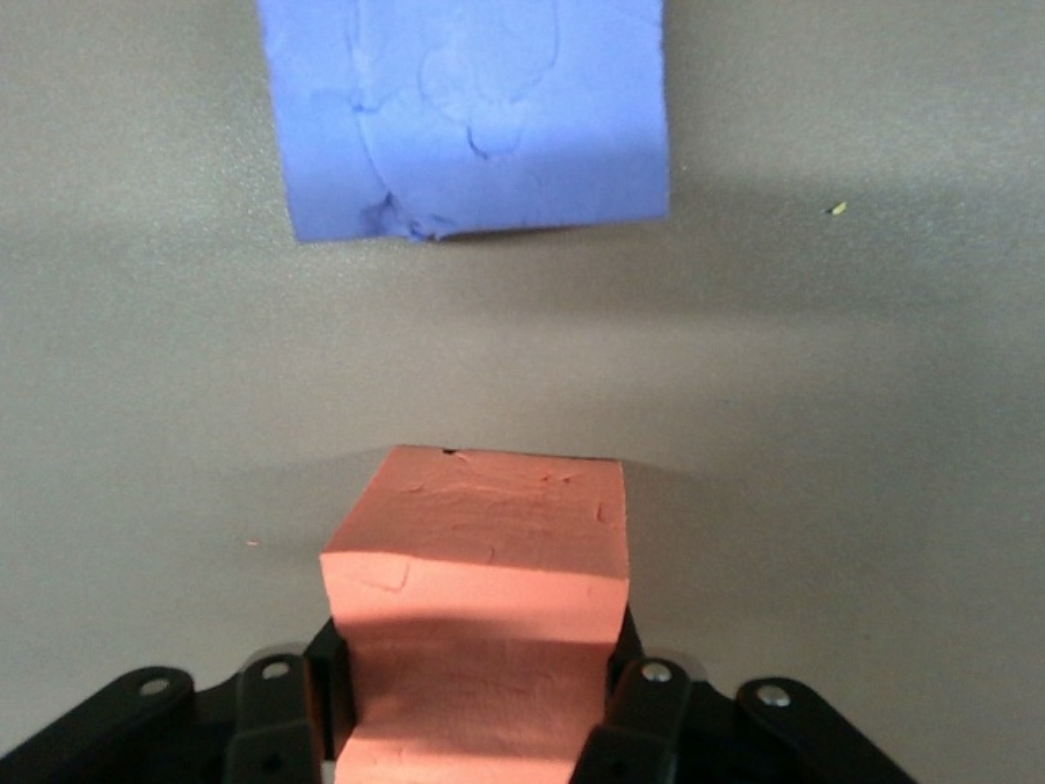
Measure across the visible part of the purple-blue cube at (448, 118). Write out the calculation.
True size ≈ 5.9 cm
Opposite edges: (275, 121), (665, 115)
Apparent size = √((665 - 275)² + (121 - 115)²) = 390 px
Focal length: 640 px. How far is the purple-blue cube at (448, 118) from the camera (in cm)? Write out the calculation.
Distance from the camera = focal length · true size / apparent size = 640 · 5.9 / 390 = 9.7 cm
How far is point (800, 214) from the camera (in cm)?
15.3
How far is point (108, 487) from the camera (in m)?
0.182
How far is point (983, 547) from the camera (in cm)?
17.4
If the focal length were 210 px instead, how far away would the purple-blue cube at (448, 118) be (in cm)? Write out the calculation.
Distance from the camera = focal length · true size / apparent size = 210 · 5.9 / 390 = 3.2 cm
